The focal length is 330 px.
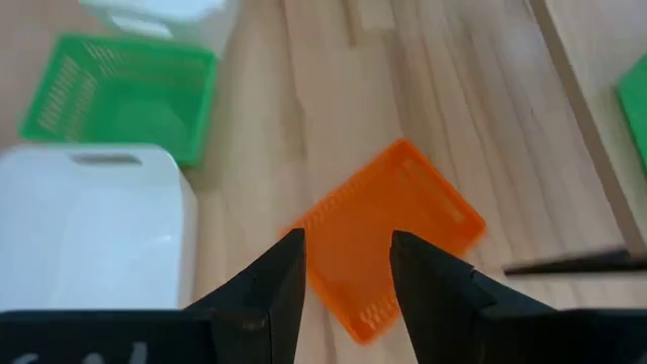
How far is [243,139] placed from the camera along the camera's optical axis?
353mm

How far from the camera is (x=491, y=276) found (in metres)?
0.334

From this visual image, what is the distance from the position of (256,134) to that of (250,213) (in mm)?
87

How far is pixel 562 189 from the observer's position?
0.369 metres

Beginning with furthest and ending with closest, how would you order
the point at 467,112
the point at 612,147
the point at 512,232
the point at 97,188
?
the point at 467,112 → the point at 512,232 → the point at 97,188 → the point at 612,147

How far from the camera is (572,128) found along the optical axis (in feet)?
1.291

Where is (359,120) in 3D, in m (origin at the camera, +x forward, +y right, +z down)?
(0.371, 0.042, -0.071)

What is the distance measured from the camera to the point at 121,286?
30.1 cm

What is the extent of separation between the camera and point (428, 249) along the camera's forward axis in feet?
0.287

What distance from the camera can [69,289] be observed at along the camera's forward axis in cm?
29.6

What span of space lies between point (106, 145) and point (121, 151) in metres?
0.106

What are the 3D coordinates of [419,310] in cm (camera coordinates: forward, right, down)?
(8.3, 2.5, 3.2)

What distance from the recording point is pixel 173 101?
35.7 cm

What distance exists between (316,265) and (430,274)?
0.253 meters

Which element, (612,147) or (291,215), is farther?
(291,215)

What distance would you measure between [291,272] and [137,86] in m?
0.366

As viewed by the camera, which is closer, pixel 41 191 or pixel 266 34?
pixel 41 191
